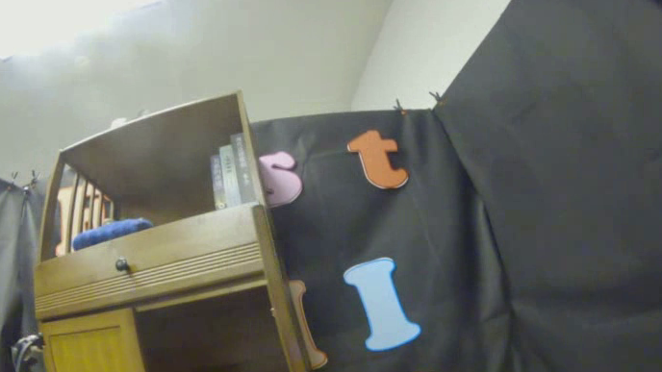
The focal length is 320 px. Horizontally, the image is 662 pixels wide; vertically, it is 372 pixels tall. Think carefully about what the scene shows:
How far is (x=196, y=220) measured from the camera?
520 mm

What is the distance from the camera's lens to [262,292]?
1.797 feet

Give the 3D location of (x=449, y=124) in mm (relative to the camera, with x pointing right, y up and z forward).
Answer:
(503, 323, 1243)

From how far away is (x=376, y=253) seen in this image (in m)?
0.918

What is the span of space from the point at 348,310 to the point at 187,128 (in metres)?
0.751

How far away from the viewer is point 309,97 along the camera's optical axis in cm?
267.8

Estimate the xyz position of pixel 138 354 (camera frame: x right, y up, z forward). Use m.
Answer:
(-0.334, -0.301, 0.369)

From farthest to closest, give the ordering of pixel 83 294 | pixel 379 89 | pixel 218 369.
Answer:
pixel 379 89
pixel 218 369
pixel 83 294

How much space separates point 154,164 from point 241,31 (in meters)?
1.551

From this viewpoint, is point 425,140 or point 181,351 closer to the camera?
point 181,351

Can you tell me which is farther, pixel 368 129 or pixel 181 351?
pixel 368 129

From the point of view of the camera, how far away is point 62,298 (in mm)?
397

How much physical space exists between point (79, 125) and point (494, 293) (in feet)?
9.836

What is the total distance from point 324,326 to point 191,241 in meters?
0.495

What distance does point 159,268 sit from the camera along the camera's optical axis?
0.459 meters

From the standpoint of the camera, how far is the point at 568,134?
0.679m

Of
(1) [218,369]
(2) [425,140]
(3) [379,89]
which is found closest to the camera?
(1) [218,369]

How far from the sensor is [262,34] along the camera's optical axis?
6.377 ft

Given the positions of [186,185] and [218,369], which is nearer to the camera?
[218,369]

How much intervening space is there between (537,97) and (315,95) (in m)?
2.128

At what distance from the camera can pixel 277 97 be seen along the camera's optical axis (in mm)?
2571

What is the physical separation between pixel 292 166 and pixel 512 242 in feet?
2.691

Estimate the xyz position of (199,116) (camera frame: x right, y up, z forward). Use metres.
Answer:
(-0.352, 0.234, 0.781)
